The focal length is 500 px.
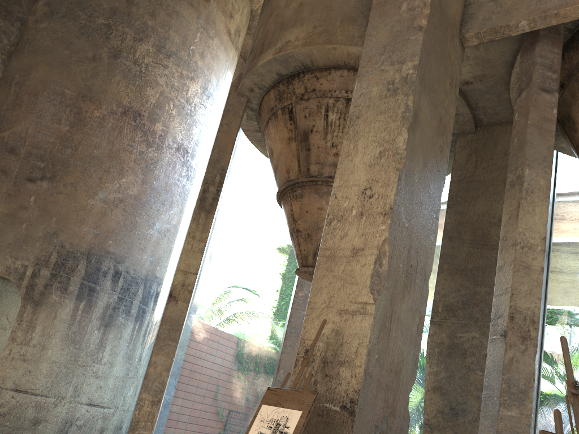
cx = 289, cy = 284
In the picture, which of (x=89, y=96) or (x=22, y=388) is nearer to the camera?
(x=22, y=388)

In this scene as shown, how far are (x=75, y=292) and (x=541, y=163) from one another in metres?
7.57

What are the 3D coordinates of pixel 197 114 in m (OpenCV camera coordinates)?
(-2.06, -3.82, 11.16)

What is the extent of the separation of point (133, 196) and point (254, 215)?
15732 mm

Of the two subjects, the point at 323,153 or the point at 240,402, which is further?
the point at 240,402

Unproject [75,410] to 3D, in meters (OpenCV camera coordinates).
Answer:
(-3.79, 2.24, 8.81)

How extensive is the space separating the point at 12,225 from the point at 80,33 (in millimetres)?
4082

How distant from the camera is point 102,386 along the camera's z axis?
9.28 metres

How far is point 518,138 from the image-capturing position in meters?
5.36

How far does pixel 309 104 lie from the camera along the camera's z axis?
7.46 meters

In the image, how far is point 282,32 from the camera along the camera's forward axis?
7.37 meters

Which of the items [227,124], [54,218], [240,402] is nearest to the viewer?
[227,124]

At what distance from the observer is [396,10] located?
4.85 meters

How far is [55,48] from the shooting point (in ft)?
31.3

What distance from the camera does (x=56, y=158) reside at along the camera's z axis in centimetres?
903

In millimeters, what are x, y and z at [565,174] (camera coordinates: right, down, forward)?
(10942, -4353, 19684)

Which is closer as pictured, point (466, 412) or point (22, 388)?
point (466, 412)

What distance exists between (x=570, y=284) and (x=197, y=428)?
32544 millimetres

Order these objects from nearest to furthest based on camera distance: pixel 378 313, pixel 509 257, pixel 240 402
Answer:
pixel 378 313 < pixel 509 257 < pixel 240 402

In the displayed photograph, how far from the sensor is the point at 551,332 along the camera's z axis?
4891 cm

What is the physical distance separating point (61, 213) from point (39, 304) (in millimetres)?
1672

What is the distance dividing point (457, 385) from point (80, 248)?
6774 mm

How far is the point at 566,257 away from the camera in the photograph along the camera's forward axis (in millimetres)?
40098
